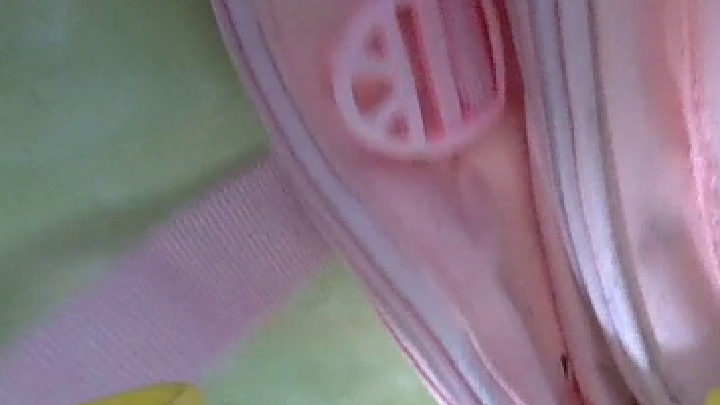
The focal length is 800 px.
L/R offset to the strap at (140, 310): 5.9 cm left
the strap at (140, 310) distance along gripper axis: 4.3 cm
